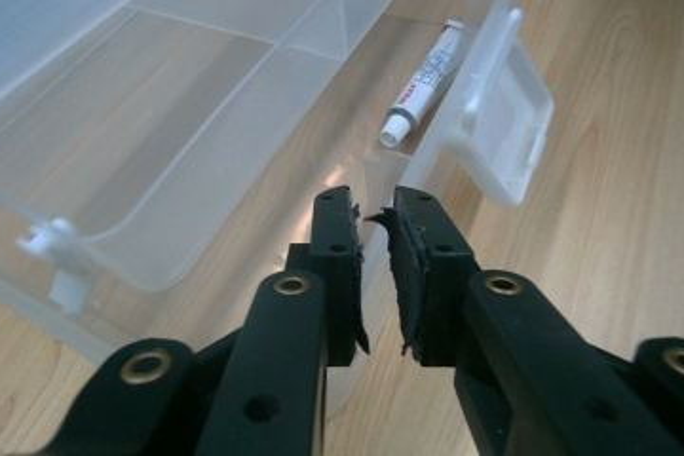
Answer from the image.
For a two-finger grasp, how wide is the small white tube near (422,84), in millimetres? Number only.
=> 20
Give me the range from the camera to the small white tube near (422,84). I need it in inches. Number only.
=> 10.5
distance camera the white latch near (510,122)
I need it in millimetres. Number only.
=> 189
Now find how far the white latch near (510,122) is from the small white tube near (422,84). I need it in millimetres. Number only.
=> 93
